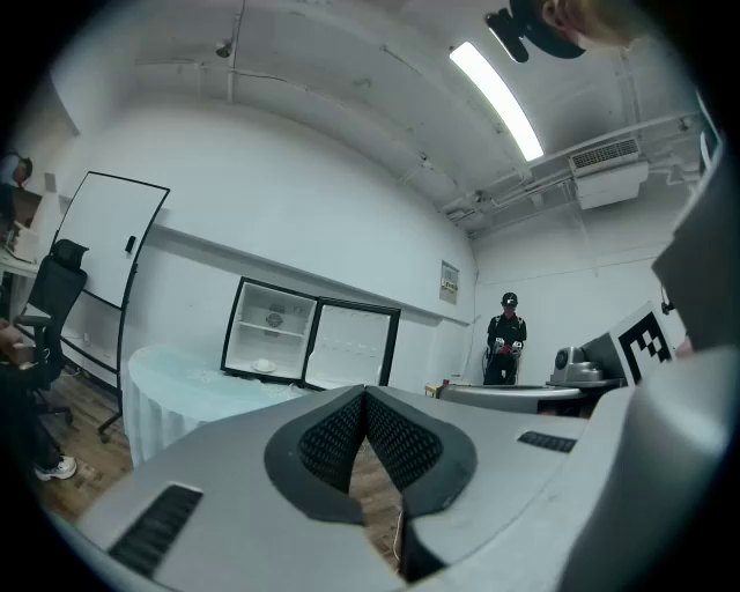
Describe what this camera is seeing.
A fisheye view over a grey gripper with black textured fingers in a white-walled room, with an open small fridge on a cloth-covered table, a whiteboard and office chair on the left, and a person in dark clothes and a cap standing at the back.

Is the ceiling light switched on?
Yes, it's lit.

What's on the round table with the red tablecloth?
The tablecloth is pale blue-green, not red; an open mini fridge is on it.

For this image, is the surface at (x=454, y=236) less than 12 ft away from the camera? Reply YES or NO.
YES

